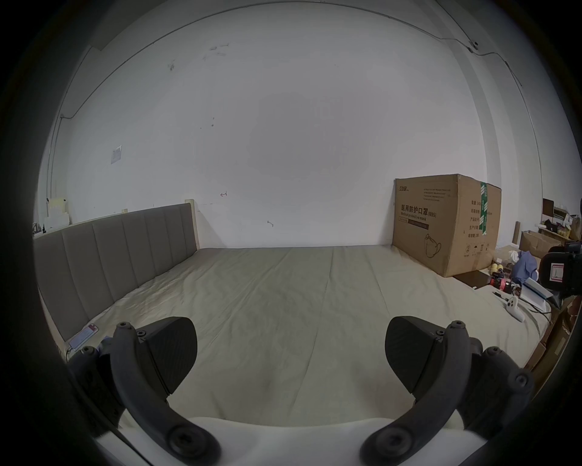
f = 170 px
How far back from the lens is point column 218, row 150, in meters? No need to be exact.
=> Around 1.07 m.
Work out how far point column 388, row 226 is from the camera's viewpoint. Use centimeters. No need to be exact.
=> 116 cm.
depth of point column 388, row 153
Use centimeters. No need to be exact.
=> The depth is 103 cm.
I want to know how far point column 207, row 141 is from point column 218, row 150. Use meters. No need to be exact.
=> The distance is about 0.12 m.
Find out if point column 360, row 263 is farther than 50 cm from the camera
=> Yes.
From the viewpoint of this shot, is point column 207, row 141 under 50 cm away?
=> No.
